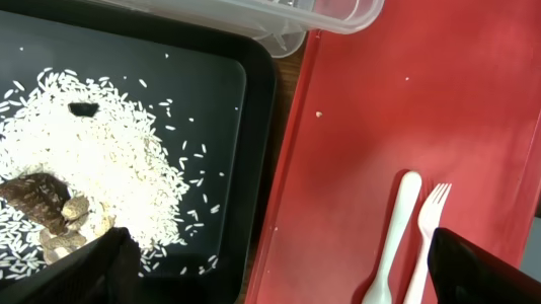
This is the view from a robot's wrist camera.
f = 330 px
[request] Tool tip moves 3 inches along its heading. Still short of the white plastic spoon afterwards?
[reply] Yes.
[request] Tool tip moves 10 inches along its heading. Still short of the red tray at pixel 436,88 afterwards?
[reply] No.
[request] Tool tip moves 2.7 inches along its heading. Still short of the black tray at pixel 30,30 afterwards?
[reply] Yes.
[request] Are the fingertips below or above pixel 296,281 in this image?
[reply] Above.
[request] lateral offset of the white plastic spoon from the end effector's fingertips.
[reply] 4.1 inches to the right.
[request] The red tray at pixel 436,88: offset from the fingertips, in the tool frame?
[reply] 5.5 inches to the right; 1.0 inches down; 8.4 inches forward.
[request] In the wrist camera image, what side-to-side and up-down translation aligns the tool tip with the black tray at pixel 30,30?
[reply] 5.9 inches to the left; 1.6 inches up.
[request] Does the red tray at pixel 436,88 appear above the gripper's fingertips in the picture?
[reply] Yes.
